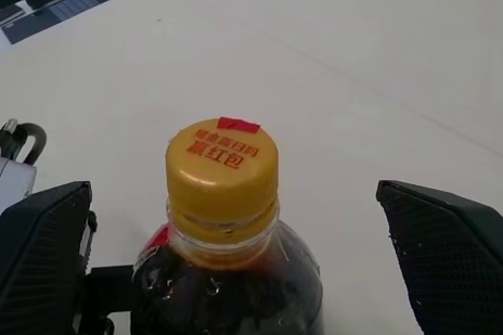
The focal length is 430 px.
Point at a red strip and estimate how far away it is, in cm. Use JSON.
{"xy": [231, 124], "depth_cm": 11.0}
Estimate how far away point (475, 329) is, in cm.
6.9
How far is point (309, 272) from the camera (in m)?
0.139
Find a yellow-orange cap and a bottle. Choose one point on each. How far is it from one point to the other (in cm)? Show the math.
Yellow-orange cap: at (221, 162), depth: about 9.9 cm
Bottle: at (229, 284), depth: about 11.8 cm
Difference across the image: about 3.4 cm
Depth difference = 11.8 - 9.9 = 1.9 cm
Straight-line distance = sqrt(difference across the image^2 + depth difference^2) = sqrt(3.4^2 + 1.9^2) = 3.9 cm
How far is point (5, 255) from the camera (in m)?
0.066
